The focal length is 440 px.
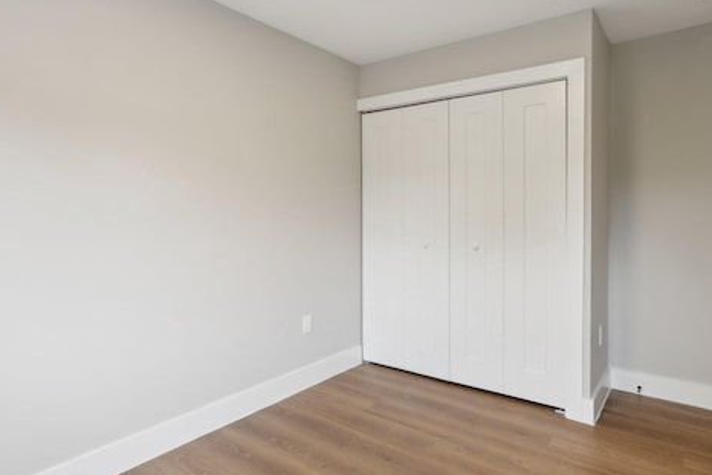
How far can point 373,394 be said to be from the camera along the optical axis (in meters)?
2.99

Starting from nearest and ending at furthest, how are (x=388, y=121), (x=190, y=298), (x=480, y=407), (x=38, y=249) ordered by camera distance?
(x=38, y=249) → (x=190, y=298) → (x=480, y=407) → (x=388, y=121)

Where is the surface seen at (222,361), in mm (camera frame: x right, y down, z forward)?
(-774, 708, 2518)

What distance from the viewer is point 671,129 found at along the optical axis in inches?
114

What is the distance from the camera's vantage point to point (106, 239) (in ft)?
6.44

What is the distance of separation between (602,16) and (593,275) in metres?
1.53

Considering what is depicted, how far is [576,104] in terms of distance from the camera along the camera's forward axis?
2.55m

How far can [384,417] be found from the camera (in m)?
2.66

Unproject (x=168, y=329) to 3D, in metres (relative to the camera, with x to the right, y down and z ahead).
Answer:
(-0.97, 0.47, 2.24)

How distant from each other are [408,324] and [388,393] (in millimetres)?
547

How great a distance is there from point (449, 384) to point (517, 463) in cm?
99

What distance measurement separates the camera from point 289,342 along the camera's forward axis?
2948mm

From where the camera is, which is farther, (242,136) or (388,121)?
(388,121)

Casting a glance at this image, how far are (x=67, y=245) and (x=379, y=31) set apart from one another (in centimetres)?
218

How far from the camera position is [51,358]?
1814 mm

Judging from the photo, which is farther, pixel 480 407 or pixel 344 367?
pixel 344 367

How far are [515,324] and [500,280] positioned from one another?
291 millimetres

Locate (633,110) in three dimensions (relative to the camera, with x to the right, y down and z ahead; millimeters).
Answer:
(1855, -856, 2999)

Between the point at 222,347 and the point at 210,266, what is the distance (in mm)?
481

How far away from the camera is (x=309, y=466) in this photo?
84.5 inches

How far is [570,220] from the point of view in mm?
2612

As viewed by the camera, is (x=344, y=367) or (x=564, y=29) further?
(x=344, y=367)

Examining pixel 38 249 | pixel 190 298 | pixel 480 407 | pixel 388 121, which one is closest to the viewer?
pixel 38 249
